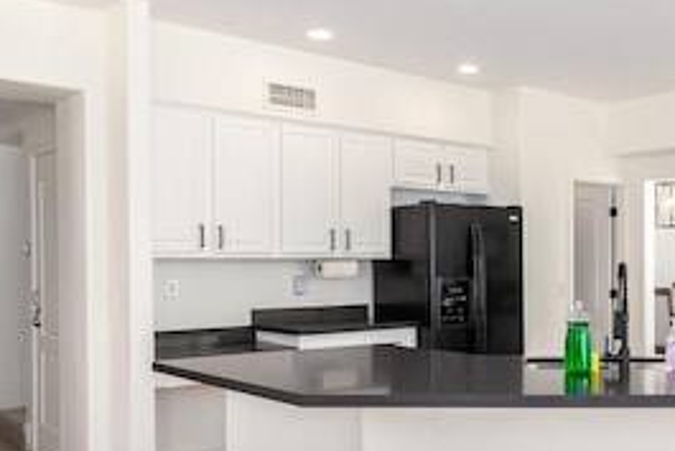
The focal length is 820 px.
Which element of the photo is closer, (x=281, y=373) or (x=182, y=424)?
(x=281, y=373)

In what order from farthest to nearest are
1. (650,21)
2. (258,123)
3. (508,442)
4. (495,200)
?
(495,200)
(258,123)
(650,21)
(508,442)

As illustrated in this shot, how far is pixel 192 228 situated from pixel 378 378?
2.50m

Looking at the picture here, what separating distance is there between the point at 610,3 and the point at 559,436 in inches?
95.6

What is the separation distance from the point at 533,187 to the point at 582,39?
1582mm

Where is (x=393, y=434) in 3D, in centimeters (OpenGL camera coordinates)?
(19, -69, -270)

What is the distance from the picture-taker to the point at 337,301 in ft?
19.5

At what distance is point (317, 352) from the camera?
134 inches

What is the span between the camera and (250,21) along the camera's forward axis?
4818 millimetres

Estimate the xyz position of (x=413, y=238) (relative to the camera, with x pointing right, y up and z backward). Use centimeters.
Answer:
(53, -9, -558)

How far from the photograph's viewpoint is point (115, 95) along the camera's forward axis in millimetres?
4720

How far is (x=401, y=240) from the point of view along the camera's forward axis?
573cm

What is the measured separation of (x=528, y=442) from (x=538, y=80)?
12.3ft

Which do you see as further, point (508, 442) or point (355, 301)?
point (355, 301)

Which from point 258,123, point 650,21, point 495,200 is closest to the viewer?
point 650,21

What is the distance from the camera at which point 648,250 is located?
6497mm

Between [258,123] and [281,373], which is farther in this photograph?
[258,123]

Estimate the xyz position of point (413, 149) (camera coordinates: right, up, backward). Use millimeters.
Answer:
(563, 538, -5891)

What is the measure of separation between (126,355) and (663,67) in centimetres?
372

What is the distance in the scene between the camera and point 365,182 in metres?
5.67

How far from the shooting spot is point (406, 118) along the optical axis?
5840 millimetres

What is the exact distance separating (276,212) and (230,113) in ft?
2.12

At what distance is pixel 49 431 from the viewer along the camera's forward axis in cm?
581
